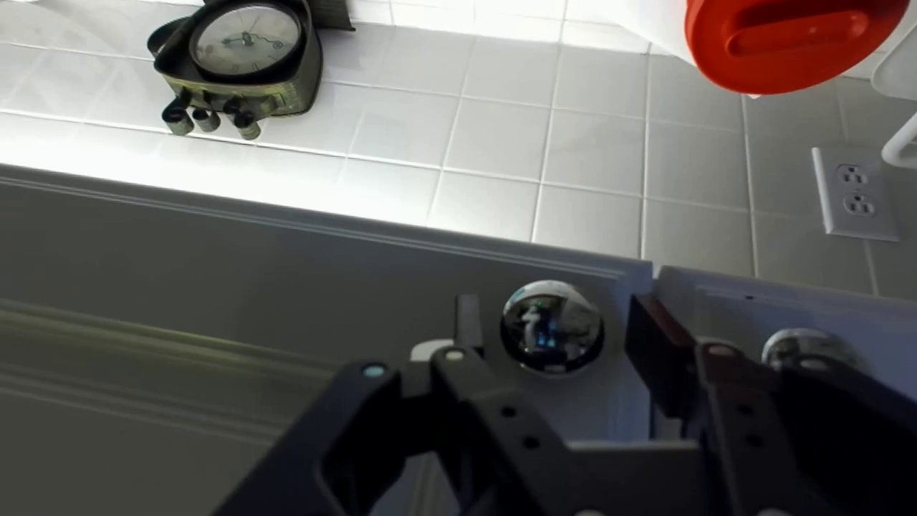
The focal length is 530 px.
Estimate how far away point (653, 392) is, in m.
0.148
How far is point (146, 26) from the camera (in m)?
0.733
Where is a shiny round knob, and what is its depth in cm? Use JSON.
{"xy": [552, 330], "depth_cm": 16.9}
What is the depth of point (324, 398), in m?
0.108
